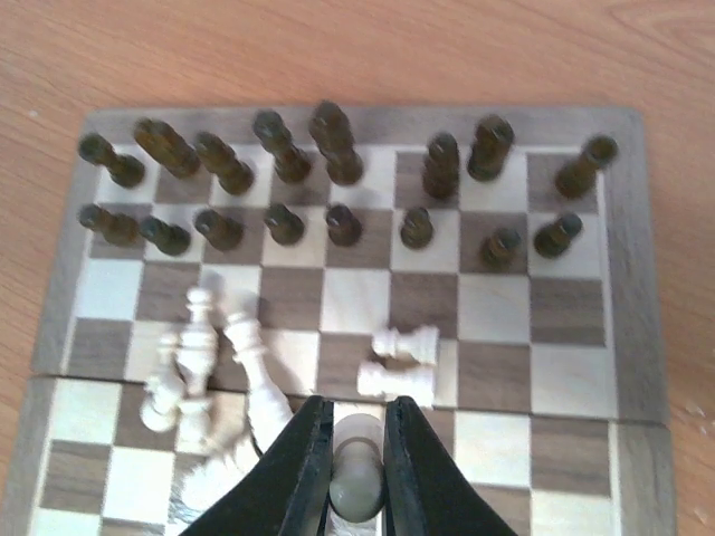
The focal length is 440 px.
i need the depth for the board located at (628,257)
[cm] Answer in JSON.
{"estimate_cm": 19.0}
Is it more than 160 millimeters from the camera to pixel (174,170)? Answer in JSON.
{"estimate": true}
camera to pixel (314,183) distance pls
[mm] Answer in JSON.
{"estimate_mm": 215}
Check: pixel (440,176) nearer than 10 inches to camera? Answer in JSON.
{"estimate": true}
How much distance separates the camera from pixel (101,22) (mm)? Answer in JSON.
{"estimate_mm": 283}
